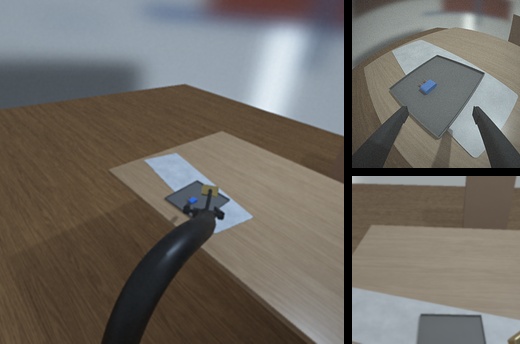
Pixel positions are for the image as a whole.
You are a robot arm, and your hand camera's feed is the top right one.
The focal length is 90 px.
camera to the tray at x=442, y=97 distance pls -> about 21.2 cm
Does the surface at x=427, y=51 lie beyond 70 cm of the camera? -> no
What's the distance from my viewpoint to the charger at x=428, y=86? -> about 22.2 cm
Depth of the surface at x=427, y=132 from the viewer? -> about 16.2 cm
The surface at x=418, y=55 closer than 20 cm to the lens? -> no
